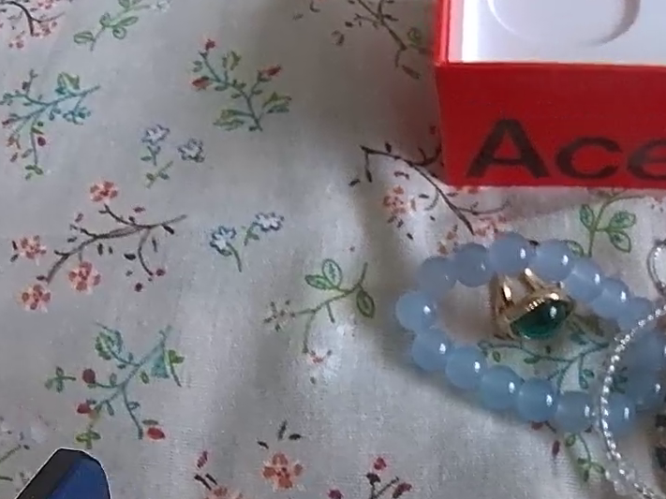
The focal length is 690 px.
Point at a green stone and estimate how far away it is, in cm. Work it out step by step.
Pixel: (541, 322)
Opposite edges: (521, 338), (566, 301)
Size in pixels = sqrt((566 - 521)^2 + (338 - 301)^2) = 58 px
Actual size: about 1.6 cm
Distance = focal length * actual size / size in pixels = 690 * 1.6 / 58 = 19.0 cm
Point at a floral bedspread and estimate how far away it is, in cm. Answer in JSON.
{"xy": [99, 149], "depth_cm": 23.6}
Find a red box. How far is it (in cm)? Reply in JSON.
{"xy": [515, 124], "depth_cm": 19.7}
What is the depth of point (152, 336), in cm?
19.6
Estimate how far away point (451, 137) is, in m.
0.205
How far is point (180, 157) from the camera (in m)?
0.233
